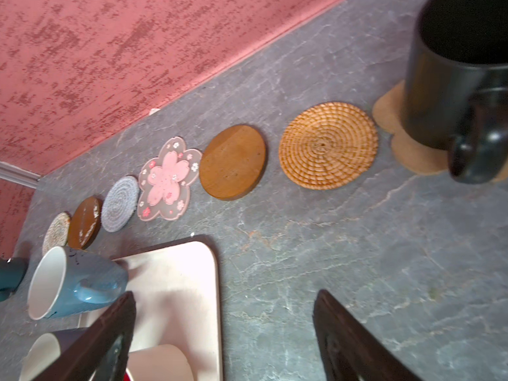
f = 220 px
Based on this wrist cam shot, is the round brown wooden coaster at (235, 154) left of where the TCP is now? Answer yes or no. No
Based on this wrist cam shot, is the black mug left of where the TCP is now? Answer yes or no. No
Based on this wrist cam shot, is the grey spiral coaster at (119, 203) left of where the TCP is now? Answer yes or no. Yes
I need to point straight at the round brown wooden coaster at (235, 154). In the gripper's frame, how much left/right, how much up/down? Right by 1.7cm, then down by 2.2cm
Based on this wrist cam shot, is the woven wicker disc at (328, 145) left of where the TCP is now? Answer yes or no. No
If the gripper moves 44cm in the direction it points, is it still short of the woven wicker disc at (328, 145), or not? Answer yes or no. No
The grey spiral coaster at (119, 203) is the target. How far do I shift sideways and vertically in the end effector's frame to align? Left by 20.4cm, then down by 14.3cm
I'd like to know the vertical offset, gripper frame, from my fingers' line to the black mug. Up by 8.1cm
